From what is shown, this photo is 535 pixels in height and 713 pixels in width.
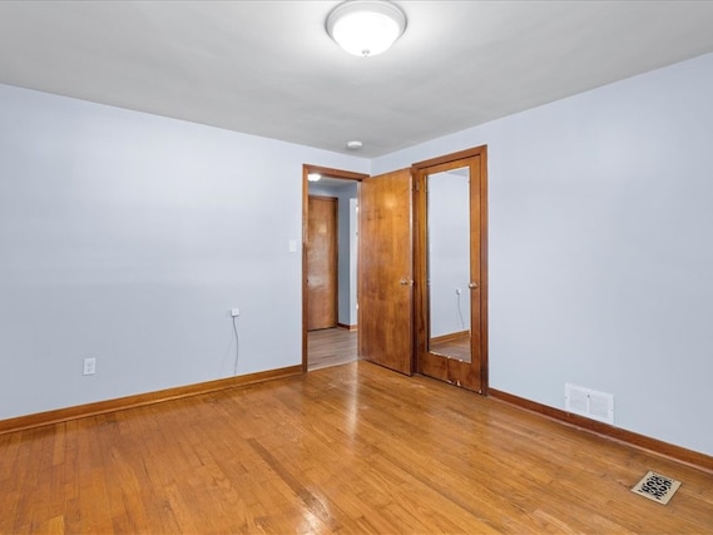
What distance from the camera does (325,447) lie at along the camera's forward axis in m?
2.34

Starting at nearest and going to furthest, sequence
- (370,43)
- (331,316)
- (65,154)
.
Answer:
(370,43)
(65,154)
(331,316)

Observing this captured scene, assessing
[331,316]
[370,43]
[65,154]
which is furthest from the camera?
[331,316]

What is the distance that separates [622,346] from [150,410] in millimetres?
3406

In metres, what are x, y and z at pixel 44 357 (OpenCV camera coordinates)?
(-2.20, 0.63, 2.56)

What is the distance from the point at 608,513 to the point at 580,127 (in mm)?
2350

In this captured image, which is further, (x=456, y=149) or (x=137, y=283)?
(x=456, y=149)

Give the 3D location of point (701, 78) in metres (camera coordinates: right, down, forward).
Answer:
(1.96, -1.08, 2.23)

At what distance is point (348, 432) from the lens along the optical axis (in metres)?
2.55

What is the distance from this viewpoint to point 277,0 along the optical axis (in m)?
1.66

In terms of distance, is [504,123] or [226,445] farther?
[504,123]

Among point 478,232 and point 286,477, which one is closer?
point 286,477

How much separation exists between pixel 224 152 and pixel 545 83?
260 cm

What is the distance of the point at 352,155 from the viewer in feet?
14.1

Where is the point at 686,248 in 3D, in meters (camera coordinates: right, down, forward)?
(1.92, -0.11, 2.27)

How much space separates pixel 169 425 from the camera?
2.62 metres

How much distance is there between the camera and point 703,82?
2.22 metres

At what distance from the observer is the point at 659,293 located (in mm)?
2370

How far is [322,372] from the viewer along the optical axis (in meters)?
3.90

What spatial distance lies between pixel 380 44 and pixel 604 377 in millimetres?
2519

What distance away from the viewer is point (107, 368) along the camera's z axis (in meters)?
2.80

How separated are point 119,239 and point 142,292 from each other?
1.46ft

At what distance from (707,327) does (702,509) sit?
3.09ft
